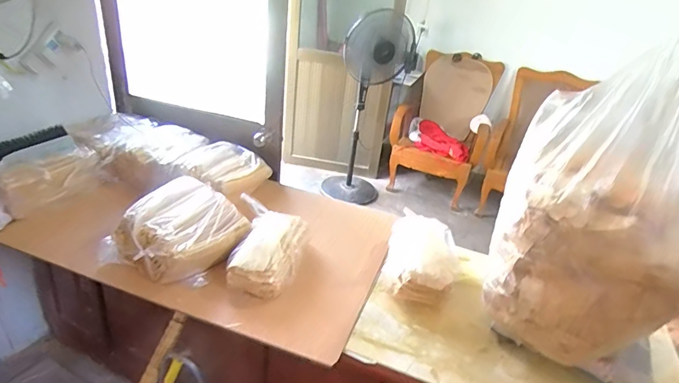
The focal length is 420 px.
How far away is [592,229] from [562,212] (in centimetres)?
5.9

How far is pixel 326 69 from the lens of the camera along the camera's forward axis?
2877 mm

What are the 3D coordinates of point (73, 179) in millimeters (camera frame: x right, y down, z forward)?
(-856, -37, 1366)

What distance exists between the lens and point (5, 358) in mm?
1565

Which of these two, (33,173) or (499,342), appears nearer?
(499,342)

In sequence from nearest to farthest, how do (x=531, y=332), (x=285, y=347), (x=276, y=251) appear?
(x=531, y=332)
(x=285, y=347)
(x=276, y=251)

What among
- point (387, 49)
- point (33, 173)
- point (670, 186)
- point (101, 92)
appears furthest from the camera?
point (387, 49)

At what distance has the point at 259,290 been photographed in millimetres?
1062

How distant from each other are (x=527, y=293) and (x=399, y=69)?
208.9 cm

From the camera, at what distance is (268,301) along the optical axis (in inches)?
42.12

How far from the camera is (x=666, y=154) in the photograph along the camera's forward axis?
0.758 meters

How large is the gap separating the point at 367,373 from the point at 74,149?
1.143 meters

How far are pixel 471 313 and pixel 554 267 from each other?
1.122 ft

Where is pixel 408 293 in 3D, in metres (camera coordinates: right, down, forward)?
(0.177, 0.263, 1.094)

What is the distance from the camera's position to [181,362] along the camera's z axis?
1.115 meters

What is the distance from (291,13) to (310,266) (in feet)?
6.775

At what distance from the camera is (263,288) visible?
1.059 meters

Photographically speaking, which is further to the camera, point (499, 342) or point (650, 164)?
point (499, 342)

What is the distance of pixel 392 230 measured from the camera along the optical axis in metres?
1.285

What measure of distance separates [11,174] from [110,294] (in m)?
0.449

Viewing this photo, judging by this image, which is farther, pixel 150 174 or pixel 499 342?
pixel 150 174

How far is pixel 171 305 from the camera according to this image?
109.7cm

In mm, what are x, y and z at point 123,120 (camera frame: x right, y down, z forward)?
(-825, -268, 1619)
